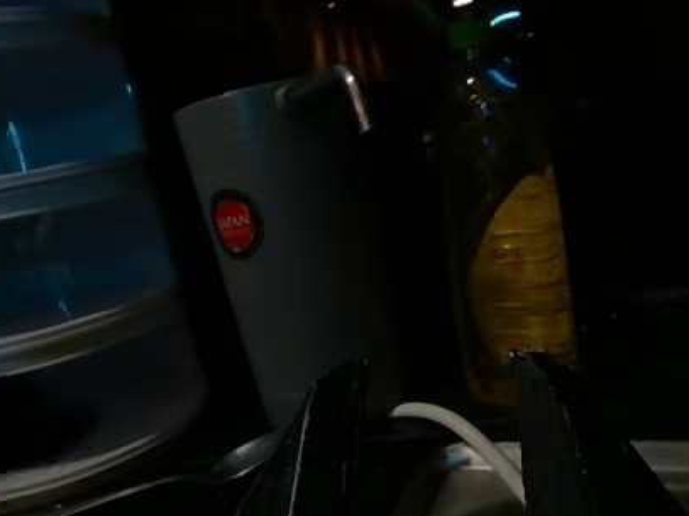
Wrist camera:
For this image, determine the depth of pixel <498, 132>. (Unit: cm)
Roughly 42.0 cm.
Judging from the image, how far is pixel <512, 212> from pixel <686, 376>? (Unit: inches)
Roughly 6.3 in.
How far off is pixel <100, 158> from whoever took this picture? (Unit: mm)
Roughly 474 mm.
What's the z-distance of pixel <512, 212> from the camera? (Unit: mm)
Roughly 436 mm.
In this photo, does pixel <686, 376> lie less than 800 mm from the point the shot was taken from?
Yes.
